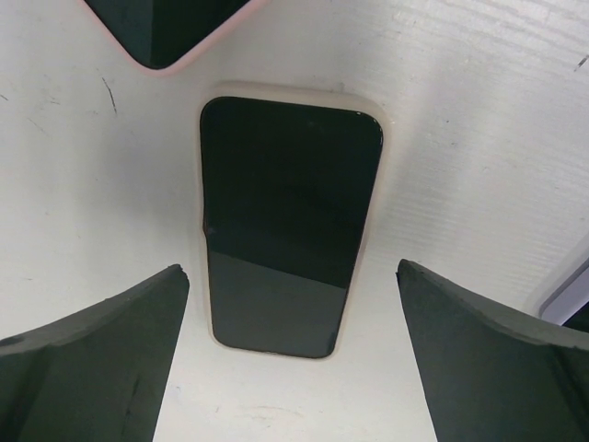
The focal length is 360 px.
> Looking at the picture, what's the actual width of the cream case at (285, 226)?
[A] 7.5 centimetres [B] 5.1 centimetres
A
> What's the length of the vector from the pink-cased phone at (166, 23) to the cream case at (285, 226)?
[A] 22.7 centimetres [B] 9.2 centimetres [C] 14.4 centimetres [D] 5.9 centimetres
B
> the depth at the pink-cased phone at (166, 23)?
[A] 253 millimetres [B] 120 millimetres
B
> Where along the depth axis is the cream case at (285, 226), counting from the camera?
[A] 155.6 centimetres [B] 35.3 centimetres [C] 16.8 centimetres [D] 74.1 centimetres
C
